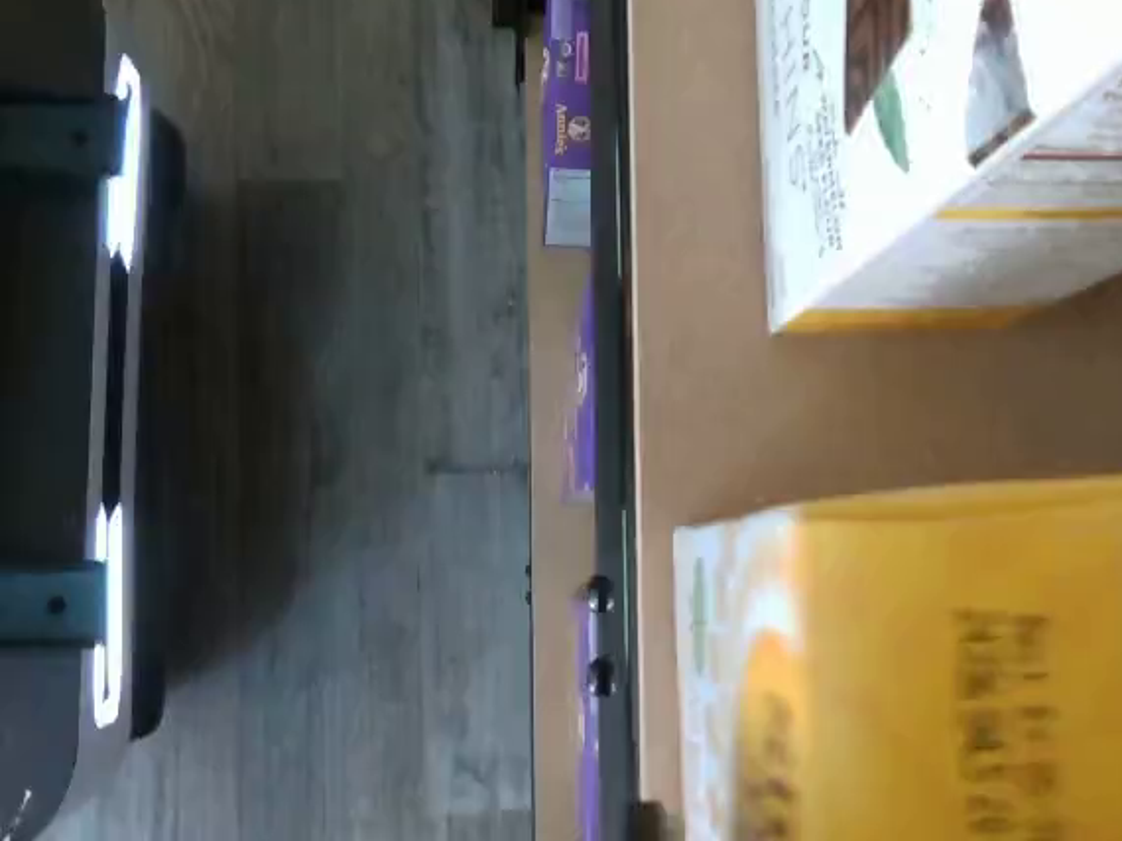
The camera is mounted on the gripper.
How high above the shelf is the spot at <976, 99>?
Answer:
It's 118mm up.
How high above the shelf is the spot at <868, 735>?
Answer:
Its height is 116mm.
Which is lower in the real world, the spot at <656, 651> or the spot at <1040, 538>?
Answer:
The spot at <656, 651> is lower.
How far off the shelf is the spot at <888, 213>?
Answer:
Its height is 83mm.
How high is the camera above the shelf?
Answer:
It's 252mm up.
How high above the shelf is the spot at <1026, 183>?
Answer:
It's 110mm up.
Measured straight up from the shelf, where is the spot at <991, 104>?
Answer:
It's 121mm up.
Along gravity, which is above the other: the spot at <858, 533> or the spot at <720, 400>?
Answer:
It's the spot at <858, 533>.
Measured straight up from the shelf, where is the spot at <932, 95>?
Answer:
Its height is 105mm.
